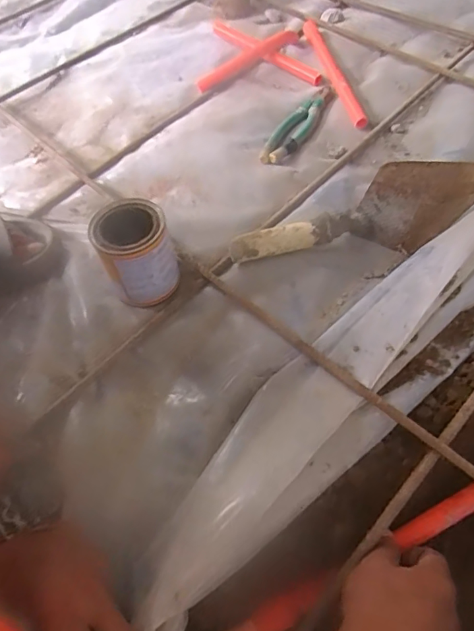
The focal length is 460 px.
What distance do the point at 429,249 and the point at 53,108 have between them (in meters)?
0.742

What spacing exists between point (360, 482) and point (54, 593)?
273 millimetres

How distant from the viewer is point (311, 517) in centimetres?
42.8

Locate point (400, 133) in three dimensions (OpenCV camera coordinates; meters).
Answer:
(0.257, -0.286, 0.729)

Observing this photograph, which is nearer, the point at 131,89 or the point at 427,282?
the point at 427,282

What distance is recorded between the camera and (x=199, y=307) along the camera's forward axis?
1.843 ft

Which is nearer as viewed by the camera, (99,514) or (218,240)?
(99,514)

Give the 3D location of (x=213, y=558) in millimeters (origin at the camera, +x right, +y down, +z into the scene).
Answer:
(-19, 193, 368)

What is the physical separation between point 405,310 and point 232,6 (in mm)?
840

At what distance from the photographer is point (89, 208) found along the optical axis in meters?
0.704

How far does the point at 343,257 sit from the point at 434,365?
0.566 ft

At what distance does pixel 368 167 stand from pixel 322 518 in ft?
1.632

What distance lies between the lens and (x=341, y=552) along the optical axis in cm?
41.1

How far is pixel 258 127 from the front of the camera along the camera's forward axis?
756 mm

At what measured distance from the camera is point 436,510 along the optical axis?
0.434 m

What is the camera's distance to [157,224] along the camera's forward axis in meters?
0.525

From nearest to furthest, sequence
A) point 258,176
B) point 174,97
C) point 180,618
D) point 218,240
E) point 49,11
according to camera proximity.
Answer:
point 180,618 → point 218,240 → point 258,176 → point 174,97 → point 49,11

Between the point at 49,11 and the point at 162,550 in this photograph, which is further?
the point at 49,11

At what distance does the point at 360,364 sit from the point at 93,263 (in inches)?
14.80

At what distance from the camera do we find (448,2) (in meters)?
0.991

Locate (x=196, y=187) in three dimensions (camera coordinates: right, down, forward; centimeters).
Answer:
(-5.8, -18.5, 67.5)

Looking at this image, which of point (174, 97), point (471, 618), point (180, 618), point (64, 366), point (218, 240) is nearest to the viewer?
point (180, 618)

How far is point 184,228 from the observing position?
0.639m
